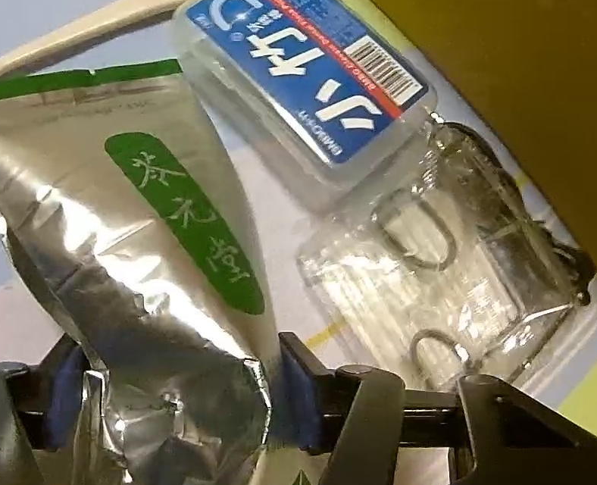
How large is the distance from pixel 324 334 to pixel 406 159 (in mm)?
58

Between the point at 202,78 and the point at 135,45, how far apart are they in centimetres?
2.9

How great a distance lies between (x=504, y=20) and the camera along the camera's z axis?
158 mm

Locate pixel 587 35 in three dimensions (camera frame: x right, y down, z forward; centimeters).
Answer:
(8.2, -5.4, 13.5)

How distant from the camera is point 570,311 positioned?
17.4 centimetres

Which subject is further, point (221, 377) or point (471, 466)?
point (221, 377)

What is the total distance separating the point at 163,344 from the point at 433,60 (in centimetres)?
14.8

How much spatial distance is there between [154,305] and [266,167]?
3.27 inches

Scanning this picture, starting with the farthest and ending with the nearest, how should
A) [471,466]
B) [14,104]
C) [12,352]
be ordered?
[12,352]
[14,104]
[471,466]

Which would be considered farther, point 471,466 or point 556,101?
point 556,101

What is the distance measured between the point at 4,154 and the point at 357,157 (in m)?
0.09

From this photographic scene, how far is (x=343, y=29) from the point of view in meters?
0.16

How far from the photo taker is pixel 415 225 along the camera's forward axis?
17.4 centimetres

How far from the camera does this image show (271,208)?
0.17m

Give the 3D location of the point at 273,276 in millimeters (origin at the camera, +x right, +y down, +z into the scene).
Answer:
(-7, 10, 167)

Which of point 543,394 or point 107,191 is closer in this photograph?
point 107,191

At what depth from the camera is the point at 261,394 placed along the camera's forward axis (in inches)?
4.23

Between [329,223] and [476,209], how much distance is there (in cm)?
4.6

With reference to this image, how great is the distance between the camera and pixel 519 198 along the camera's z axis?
17.4 cm

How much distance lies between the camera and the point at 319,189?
177mm

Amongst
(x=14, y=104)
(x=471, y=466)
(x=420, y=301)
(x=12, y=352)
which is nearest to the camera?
(x=471, y=466)

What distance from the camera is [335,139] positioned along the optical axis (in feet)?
0.50

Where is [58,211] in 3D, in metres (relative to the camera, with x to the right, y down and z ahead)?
(-0.045, -0.006, 0.100)
